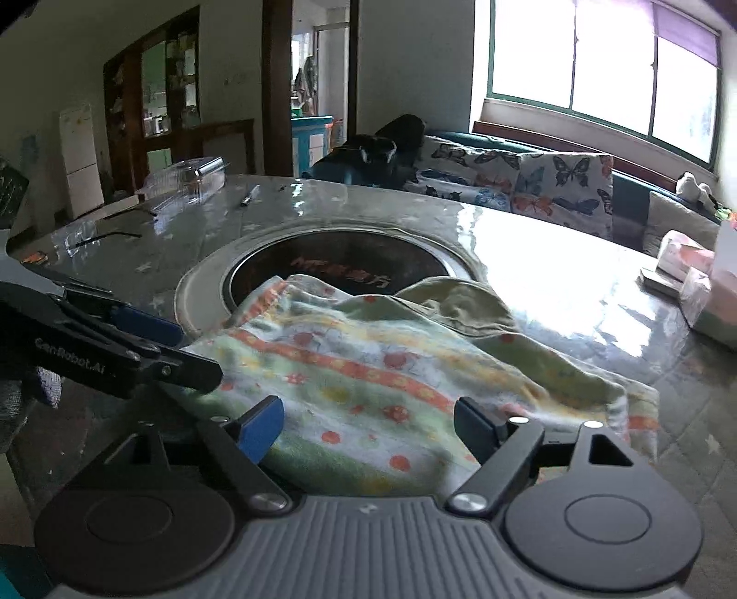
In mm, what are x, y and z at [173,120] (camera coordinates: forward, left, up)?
(2319, 1747, 1786)

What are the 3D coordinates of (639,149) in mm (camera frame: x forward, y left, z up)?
(1728, -2055, 1291)

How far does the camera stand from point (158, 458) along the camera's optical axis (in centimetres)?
6.6

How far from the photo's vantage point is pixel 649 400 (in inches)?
6.97

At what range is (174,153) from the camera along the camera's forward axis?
2561mm

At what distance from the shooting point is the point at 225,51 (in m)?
2.107

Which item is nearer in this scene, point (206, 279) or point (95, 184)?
point (206, 279)

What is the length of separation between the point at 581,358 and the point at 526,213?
5.224 feet

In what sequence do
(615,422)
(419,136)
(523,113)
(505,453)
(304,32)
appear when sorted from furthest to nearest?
(304,32) > (523,113) > (419,136) > (615,422) > (505,453)

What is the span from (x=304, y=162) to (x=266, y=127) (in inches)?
35.41

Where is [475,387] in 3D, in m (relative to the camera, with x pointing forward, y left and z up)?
(0.192, -0.063, -0.040)

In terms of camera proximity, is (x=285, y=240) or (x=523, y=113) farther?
(x=523, y=113)

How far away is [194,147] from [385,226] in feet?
9.744

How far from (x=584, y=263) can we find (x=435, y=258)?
0.222 metres

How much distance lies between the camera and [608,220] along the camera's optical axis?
4.817ft

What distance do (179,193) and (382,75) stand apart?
192.4cm

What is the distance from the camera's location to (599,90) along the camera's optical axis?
174.9cm

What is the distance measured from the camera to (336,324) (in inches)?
9.32

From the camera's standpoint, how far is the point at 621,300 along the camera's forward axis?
1.070ft

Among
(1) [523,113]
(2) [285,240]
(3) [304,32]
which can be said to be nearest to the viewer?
(2) [285,240]

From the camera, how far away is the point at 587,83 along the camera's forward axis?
1770 millimetres

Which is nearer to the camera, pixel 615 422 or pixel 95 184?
pixel 615 422

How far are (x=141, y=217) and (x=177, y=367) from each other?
544 millimetres
